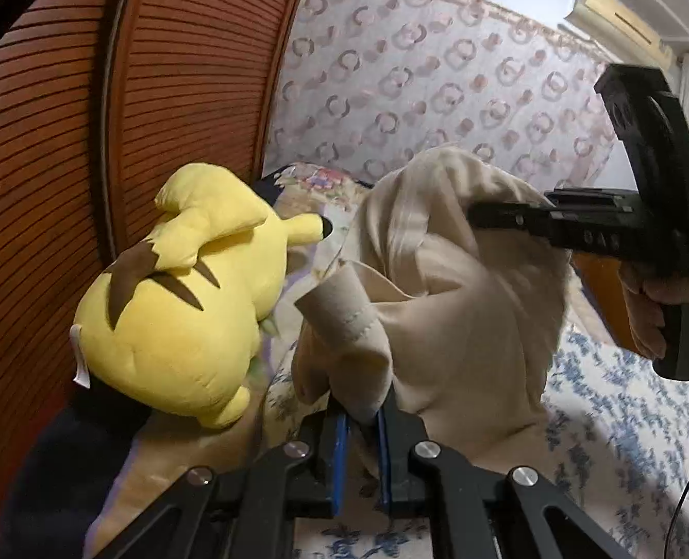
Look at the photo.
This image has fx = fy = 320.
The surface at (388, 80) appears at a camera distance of 1.64 metres.
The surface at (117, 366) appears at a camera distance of 0.25 metres.
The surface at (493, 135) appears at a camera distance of 1.70 metres.
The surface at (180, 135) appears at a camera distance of 0.60 metres.
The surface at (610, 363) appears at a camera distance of 0.26 metres.
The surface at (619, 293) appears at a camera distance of 1.35 metres.
